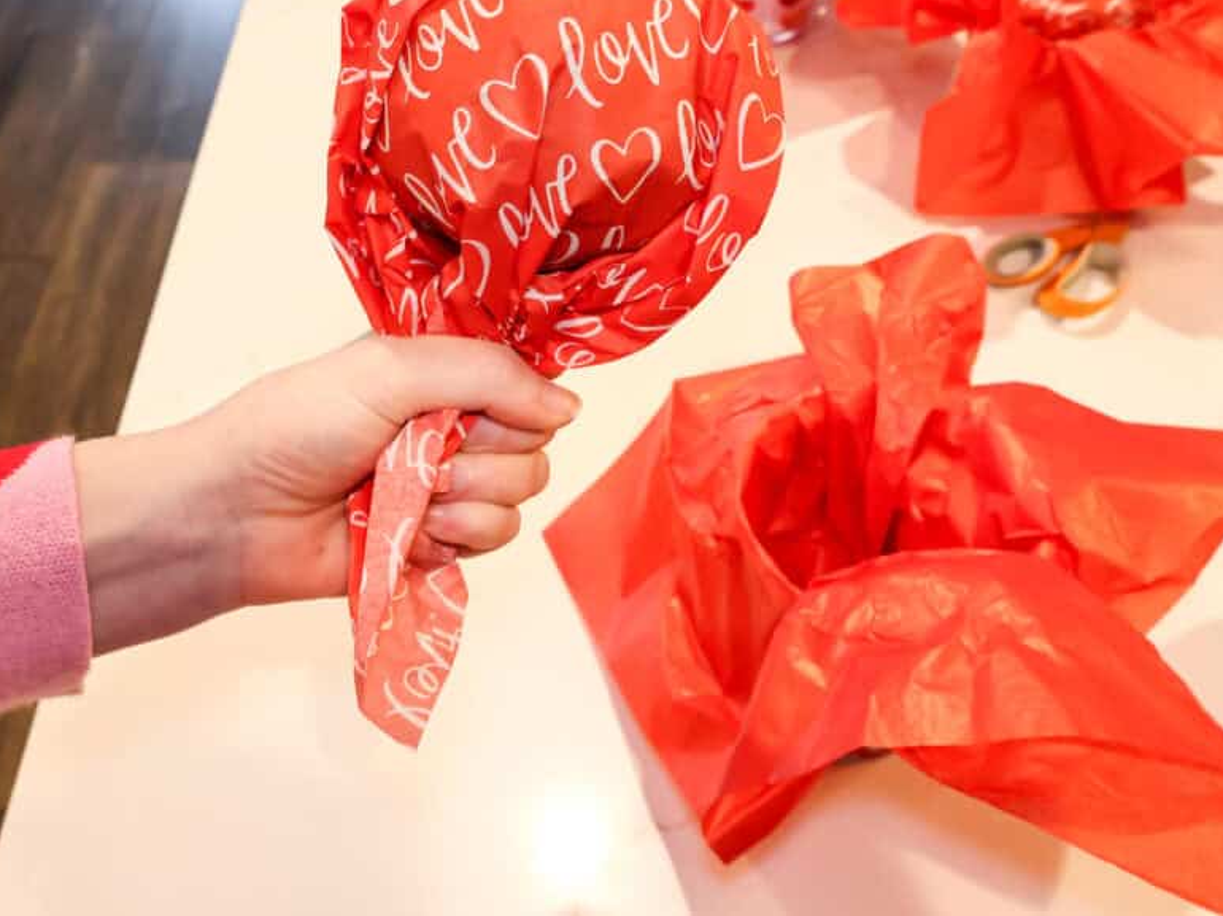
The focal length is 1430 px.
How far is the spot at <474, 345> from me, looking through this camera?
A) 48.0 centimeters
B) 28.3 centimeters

A

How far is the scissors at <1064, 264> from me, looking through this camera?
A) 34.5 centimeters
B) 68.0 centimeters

B

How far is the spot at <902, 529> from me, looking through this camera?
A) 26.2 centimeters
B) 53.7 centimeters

B

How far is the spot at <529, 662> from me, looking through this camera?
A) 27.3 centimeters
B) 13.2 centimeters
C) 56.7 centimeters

C

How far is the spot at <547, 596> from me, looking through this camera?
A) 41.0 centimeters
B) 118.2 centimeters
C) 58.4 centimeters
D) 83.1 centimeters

C

